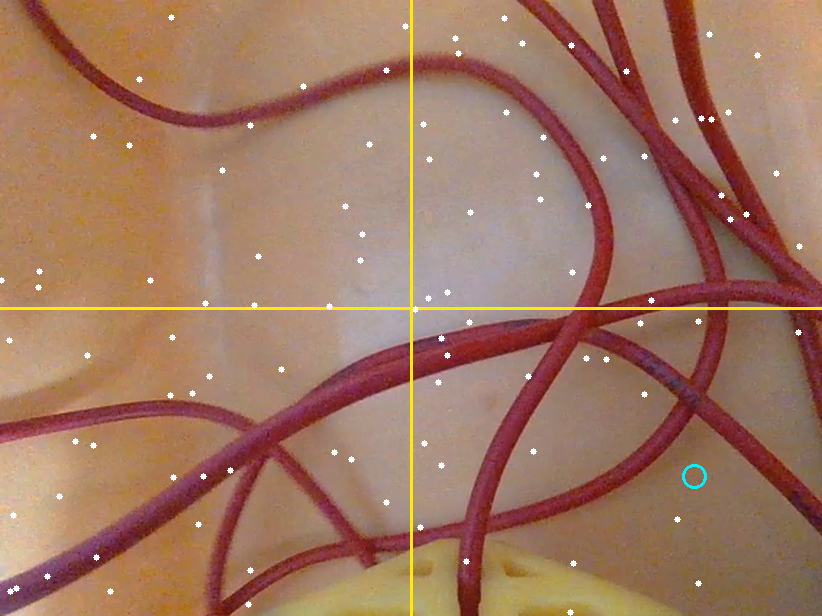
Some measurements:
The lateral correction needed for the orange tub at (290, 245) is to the left.
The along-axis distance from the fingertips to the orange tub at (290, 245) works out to 5.9 cm.
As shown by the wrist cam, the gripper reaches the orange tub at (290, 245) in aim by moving up.
